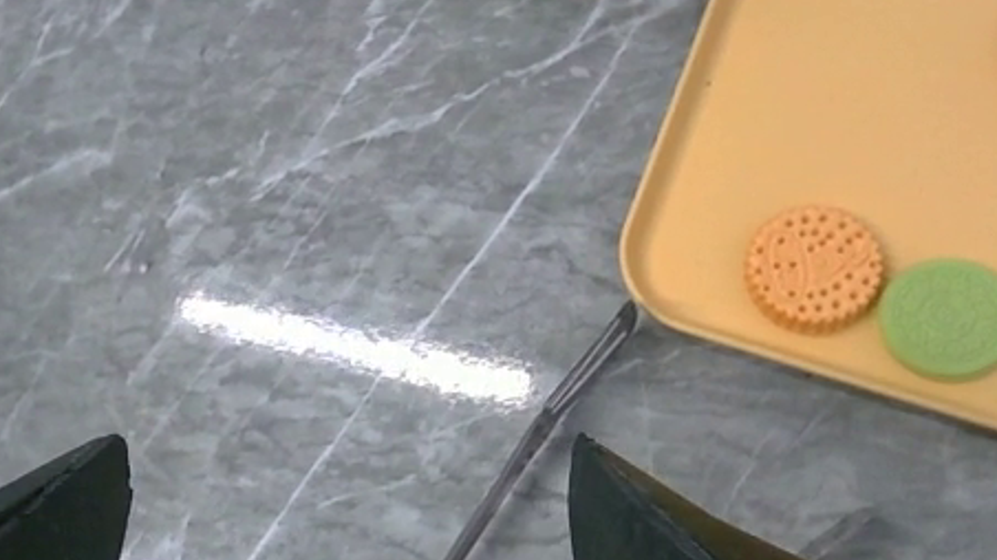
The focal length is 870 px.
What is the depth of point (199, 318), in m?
0.42
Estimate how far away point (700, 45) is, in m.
0.36
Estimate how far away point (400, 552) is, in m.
0.37
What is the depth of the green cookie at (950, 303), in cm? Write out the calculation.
Actual span ~ 4.5 cm
Endpoints: (950, 259), (950, 380)
Span in pixels = 380 - 259 = 121 px
Distance from the camera = focal length * actual span / span in pixels = 870 * 4.5 / 121 = 32.4 cm
